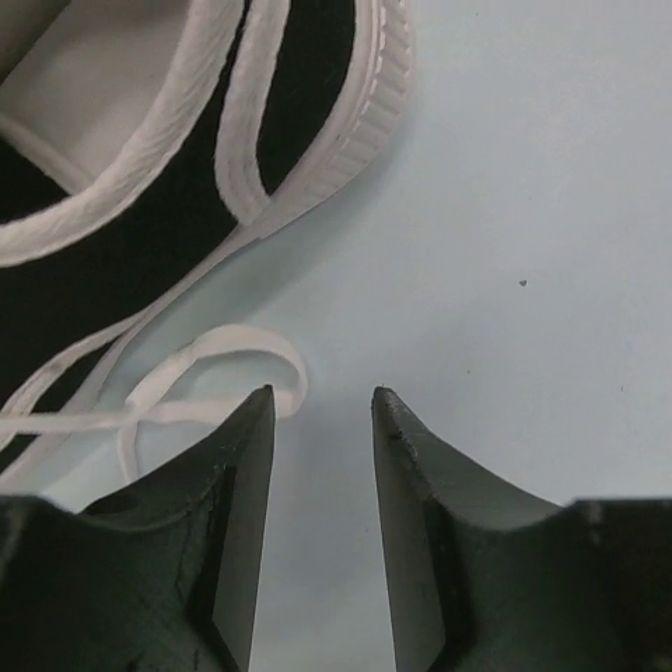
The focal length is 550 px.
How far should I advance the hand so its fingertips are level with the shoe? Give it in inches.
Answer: 1.7
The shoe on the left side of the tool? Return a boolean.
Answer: true
